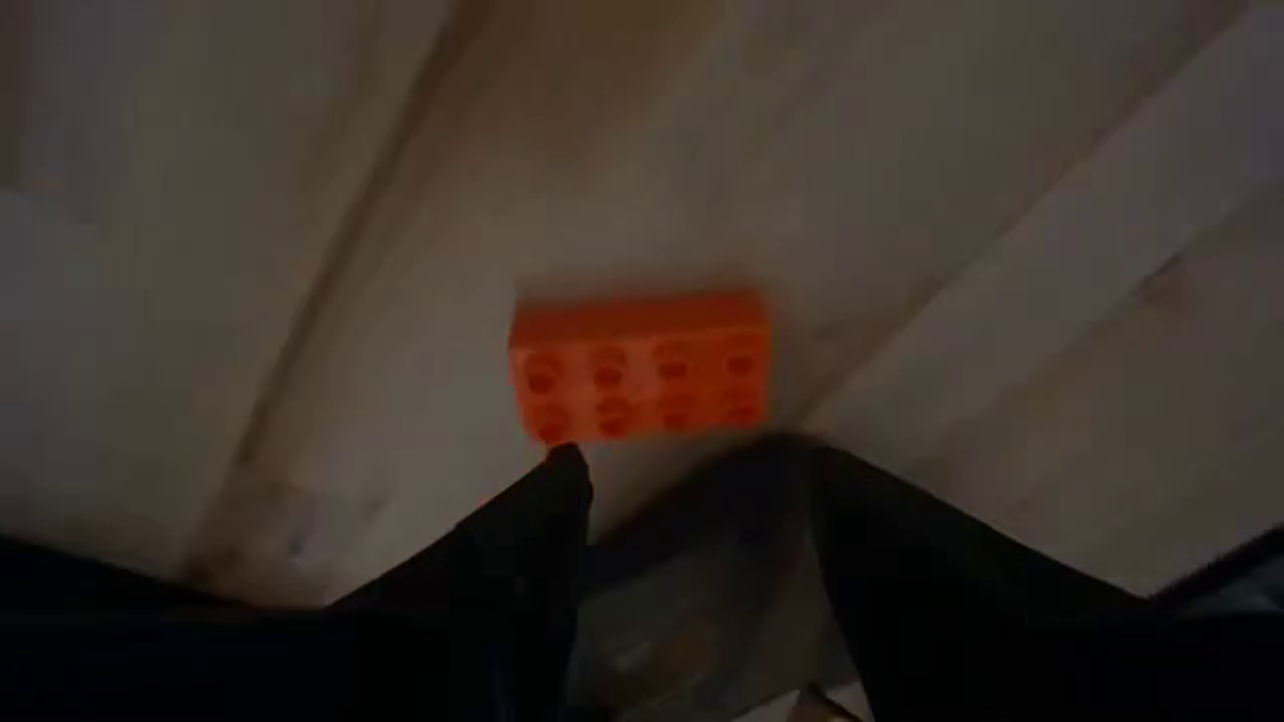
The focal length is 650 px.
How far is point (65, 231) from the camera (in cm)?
15.6
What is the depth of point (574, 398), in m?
0.168
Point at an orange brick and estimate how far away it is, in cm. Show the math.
Location: (630, 368)
Endpoints: (513, 376), (769, 359)
Size in the image = √((769 − 513)² + (376 − 359)²) = 257 px
Physical size ≈ 6.5 cm
Distance = focal length × physical size / size in the image = 650 × 6.5 / 257 = 16.4 cm
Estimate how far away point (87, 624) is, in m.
0.035
